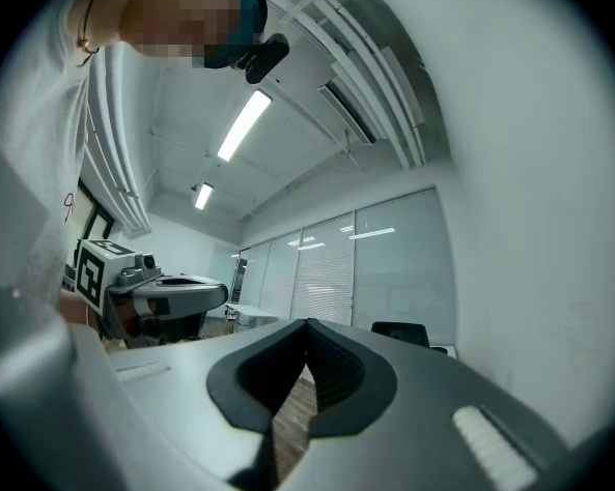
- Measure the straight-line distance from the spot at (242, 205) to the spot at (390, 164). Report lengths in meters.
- 4.13 meters
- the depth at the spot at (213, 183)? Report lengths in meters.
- 3.65 meters
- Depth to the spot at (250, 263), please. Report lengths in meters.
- 4.43 meters
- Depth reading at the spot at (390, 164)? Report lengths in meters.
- 2.07 meters
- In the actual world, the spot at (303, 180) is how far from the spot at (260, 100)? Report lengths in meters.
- 2.35 meters
